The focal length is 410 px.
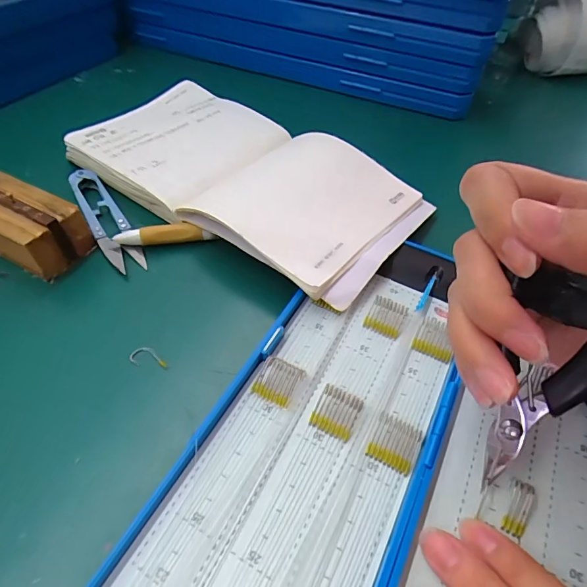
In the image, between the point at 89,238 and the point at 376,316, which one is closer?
the point at 376,316

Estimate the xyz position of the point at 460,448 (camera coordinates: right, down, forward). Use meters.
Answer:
(0.073, 0.067, 0.176)

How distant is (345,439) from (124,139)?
0.262 metres

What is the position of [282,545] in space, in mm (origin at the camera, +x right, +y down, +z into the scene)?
(-4, 93, 150)

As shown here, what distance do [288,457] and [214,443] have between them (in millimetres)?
32

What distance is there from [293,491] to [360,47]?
14.88 inches

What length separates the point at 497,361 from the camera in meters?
0.135

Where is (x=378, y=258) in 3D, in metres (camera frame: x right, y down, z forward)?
(0.049, -0.020, 0.234)

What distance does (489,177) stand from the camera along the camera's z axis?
14.5 cm

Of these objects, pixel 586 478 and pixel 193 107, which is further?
pixel 193 107

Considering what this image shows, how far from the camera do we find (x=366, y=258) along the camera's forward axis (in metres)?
0.231

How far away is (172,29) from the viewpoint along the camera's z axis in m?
0.448

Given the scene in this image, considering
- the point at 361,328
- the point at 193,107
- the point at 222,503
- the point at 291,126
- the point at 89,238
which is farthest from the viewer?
the point at 291,126

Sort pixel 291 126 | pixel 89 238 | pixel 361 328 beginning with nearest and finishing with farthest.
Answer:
1. pixel 361 328
2. pixel 89 238
3. pixel 291 126

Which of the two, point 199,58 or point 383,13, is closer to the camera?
point 383,13

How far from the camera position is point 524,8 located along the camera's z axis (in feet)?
1.361

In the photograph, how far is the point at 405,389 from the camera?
193 mm

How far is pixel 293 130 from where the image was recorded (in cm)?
45.1

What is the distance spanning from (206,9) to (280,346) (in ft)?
1.282

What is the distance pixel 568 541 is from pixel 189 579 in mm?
141

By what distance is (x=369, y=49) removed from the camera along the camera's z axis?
37.3 cm

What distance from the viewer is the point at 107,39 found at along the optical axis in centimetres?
44.7

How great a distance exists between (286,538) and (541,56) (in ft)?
1.739
